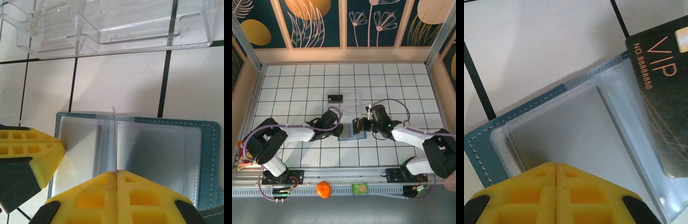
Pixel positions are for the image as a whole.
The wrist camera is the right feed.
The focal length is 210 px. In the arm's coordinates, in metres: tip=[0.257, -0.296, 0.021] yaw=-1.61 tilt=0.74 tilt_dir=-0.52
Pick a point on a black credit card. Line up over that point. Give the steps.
Black credit card: pixel (685, 91)
Where the gripper would land: (544, 169)
Error right in the image ≈ 0.059 m
Error up in the image ≈ 0.038 m
Image right, in the arm's axes = (cos(yaw), sin(yaw)) = (cos(-1.61), sin(-1.61)) = (-0.039, -0.999)
Image up, in the arm's axes = (-sin(yaw), cos(yaw)) = (0.999, -0.039)
Move = error right × image right + error up × image up = 0.059 × (-0.039, -0.999) + 0.038 × (0.999, -0.039) = (0.036, -0.060) m
New position = tip + move = (0.257, -0.296) + (0.036, -0.060) = (0.293, -0.356) m
Length of the move = √(0.036² + (-0.060)²) = 0.070 m
Lined up to begin with (within 0.02 m)? 0.070 ≥ 0.02, so no
